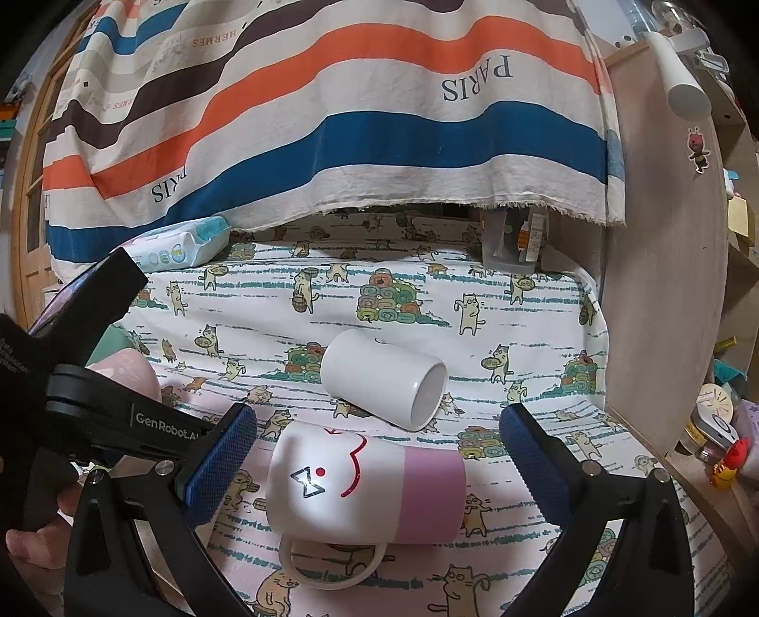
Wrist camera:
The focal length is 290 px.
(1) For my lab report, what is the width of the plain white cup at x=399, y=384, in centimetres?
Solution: 7.4
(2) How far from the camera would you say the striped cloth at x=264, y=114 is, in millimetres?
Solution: 305
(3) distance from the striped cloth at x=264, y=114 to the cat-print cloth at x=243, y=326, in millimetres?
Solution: 296
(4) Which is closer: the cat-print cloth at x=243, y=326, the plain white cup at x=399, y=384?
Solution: plain white cup
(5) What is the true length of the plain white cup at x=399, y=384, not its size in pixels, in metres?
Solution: 0.132
